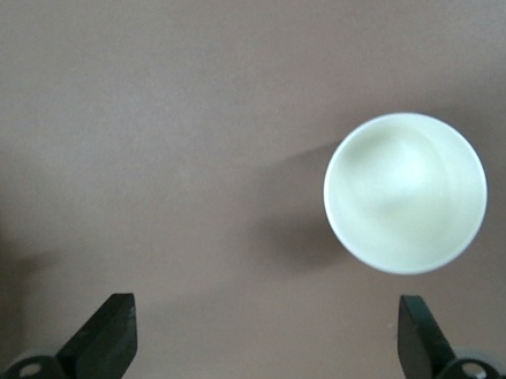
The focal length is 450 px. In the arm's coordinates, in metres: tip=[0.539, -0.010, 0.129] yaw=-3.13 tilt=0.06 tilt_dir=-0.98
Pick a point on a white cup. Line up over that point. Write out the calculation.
White cup: pixel (405, 180)
Spot straight below the gripper: (287, 237)
Gap right in the picture ≈ 0.077 m
Gap up in the picture ≈ 0.037 m
Picture right, in the arm's axes = (cos(yaw), sin(yaw)) = (cos(-3.13), sin(-3.13)) = (-1.000, -0.012)
Picture up, in the arm's axes = (-sin(yaw), cos(yaw)) = (0.012, -1.000)
Move = gap right × picture right + gap up × picture up = 0.077 × (-1.000, -0.012) + 0.037 × (0.012, -1.000) = (-0.077, -0.038) m
Target = tip + move = (0.539, -0.010) + (-0.077, -0.038) = (0.462, -0.048) m
Length of the move = √((-0.077)² + (-0.038)²) = 0.086 m
Lined up already (within 0.02 m)? 0.086 ≥ 0.02, so no
